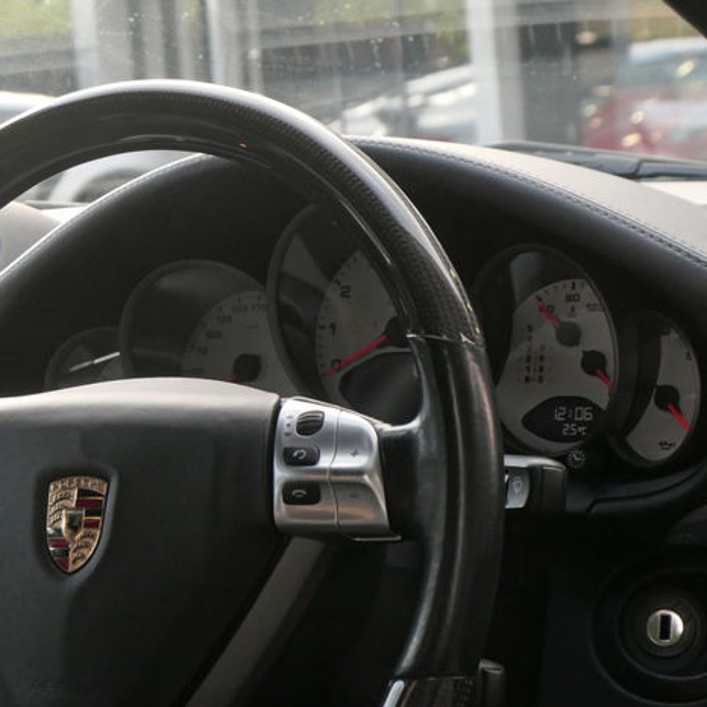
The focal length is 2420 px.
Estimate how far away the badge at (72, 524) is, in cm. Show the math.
Edge pixels: (80, 475), (66, 573)
True size ≈ 4.1 cm
Apparent size = √((80 − 66)² + (573 − 475)²) = 99 px
Depth = focal length × true size ÷ apparent size = 2420 × 4.1 ÷ 99 = 100.2 cm
